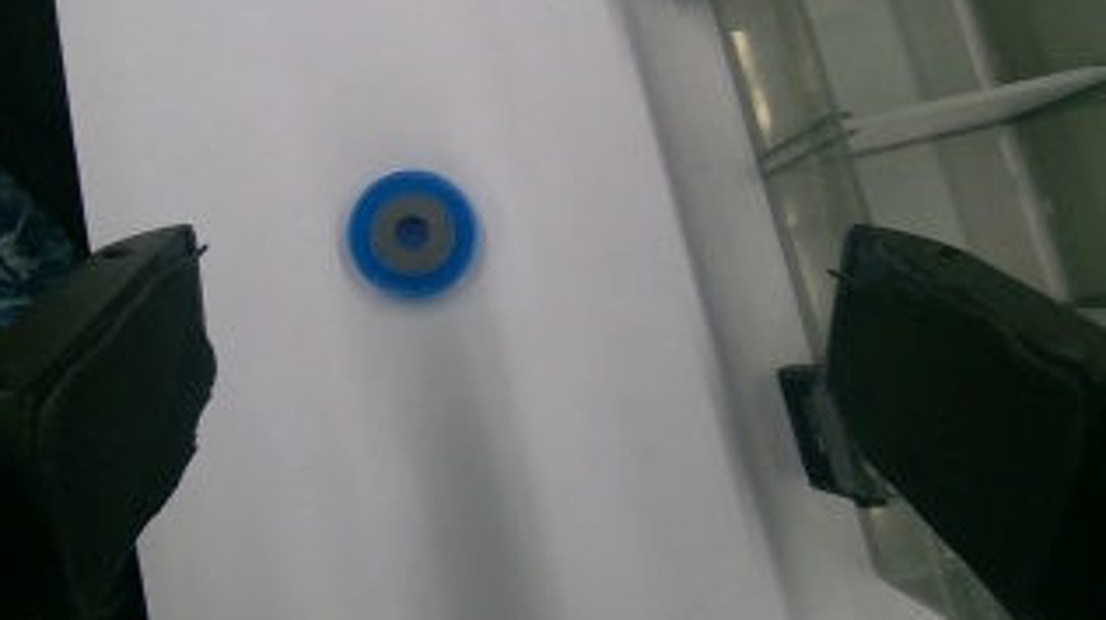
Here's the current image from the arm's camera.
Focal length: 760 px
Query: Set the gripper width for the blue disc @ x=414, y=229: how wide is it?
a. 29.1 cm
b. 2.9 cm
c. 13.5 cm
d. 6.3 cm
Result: b. 2.9 cm
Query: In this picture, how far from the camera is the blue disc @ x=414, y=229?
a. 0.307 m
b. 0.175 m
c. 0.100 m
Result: b. 0.175 m
